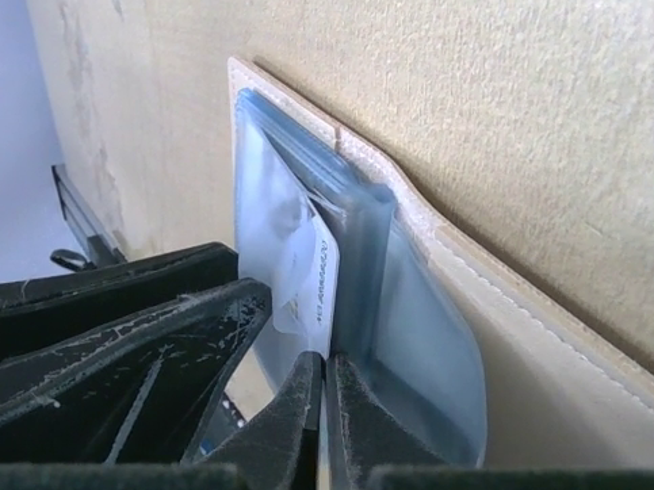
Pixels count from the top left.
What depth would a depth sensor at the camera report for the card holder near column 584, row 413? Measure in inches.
3.9 inches.
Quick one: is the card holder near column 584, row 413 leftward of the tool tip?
No.
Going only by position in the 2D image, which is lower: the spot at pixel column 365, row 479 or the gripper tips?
The spot at pixel column 365, row 479.
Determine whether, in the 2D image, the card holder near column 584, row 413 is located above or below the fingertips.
Below.
